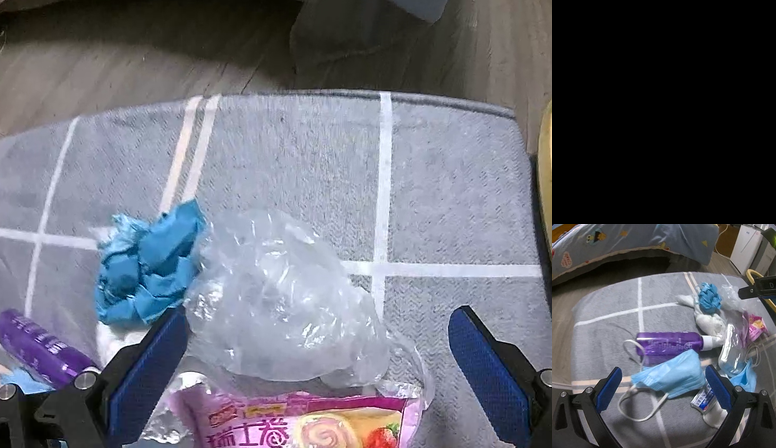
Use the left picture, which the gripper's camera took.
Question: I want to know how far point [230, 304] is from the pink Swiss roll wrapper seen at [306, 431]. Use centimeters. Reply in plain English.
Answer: Point [230, 304] and the pink Swiss roll wrapper seen at [306, 431] sit about 6.8 centimeters from each other.

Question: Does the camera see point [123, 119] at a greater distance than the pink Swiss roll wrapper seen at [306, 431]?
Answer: yes

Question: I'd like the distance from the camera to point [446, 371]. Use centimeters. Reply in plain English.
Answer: Seen from the camera, point [446, 371] lies at a depth of 14.4 centimeters.

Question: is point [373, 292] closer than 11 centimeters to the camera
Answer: no

